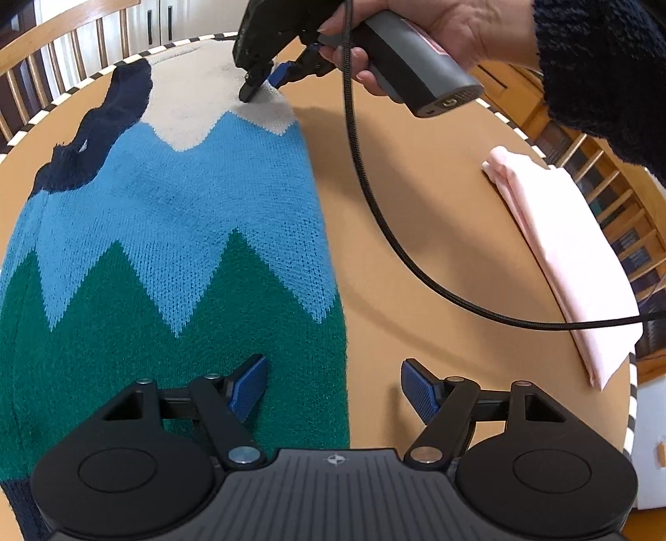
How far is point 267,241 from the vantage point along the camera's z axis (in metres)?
0.20

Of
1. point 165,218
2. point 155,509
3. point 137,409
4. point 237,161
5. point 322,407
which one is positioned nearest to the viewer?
point 155,509

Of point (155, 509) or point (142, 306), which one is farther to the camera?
point (142, 306)

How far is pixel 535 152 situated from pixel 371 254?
44.5 cm

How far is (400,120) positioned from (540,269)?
0.25 metres

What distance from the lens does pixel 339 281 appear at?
212mm

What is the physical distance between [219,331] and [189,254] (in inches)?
2.21

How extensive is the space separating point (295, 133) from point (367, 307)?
0.538 ft

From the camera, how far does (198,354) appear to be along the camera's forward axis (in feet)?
0.52

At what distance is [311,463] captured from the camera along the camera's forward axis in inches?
2.30

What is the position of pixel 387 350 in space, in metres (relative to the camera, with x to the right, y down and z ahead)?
(0.034, 0.038, 0.198)

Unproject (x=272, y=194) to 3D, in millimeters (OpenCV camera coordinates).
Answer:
(-44, -69, 214)

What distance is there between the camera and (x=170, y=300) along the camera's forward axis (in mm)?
167

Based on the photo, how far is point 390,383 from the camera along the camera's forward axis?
0.618 ft

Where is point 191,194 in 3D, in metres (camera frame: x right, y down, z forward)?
(-0.104, -0.070, 0.203)

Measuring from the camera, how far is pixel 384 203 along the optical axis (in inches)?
10.45

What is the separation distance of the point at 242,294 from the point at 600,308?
0.39m

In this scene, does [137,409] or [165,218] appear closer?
[137,409]

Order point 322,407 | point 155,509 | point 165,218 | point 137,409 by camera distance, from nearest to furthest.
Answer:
point 155,509 < point 137,409 < point 322,407 < point 165,218

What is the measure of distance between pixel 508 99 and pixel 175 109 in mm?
878

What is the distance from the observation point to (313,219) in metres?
0.21

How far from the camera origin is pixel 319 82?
0.34 meters

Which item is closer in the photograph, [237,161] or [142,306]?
[142,306]
